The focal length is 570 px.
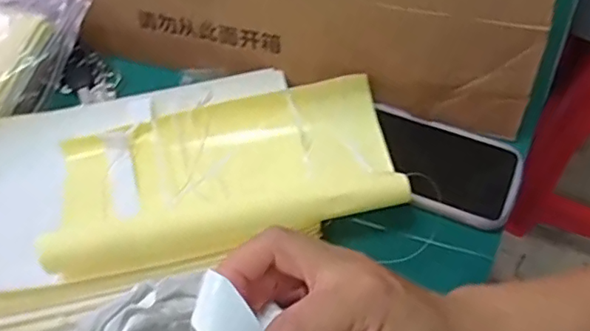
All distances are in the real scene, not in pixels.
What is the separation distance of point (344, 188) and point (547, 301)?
0.627 feet

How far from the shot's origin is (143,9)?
547mm

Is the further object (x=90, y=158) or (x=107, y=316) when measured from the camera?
(x=90, y=158)

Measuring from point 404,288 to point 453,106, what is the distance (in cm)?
27.5

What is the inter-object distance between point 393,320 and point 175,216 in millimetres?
250

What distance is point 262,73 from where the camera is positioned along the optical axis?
1.757 ft

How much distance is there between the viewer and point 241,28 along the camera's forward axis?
52.3 centimetres

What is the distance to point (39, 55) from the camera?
539mm

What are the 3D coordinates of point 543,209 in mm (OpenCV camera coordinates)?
(501, 89, 1161)

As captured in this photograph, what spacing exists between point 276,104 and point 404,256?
0.17 metres

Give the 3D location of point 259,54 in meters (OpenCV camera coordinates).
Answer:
(-0.033, -0.103, 0.534)

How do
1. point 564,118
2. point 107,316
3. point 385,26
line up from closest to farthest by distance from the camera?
point 107,316 → point 385,26 → point 564,118

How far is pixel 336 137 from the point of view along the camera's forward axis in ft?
1.59

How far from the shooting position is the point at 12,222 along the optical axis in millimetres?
490

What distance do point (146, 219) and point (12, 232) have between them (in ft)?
0.41

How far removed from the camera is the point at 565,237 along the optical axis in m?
1.20

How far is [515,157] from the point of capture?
0.48 meters

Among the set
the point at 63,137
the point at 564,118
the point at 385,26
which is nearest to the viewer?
the point at 385,26

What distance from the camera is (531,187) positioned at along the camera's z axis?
1.12 meters

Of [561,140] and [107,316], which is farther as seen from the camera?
[561,140]

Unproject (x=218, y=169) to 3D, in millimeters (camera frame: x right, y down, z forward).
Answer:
(-63, 3, 477)

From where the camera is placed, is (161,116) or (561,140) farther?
(561,140)

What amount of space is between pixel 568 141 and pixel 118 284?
34.07 inches
